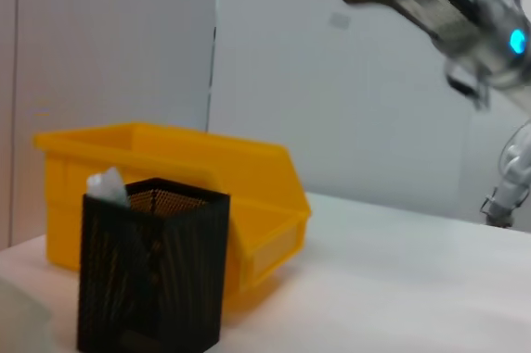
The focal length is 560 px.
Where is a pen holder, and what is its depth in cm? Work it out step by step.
Location: (153, 253)
Endpoints: (81, 264), (224, 270)
Span in pixels = √((224 − 81)² + (270 − 264)²) = 143 px
Physical span ≈ 9.5 cm
Distance from the camera = focal length × physical span / span in pixels = 560 × 9.5 / 143 = 37.2 cm
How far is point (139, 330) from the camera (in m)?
0.356
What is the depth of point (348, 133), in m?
0.848
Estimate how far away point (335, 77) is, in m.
0.844
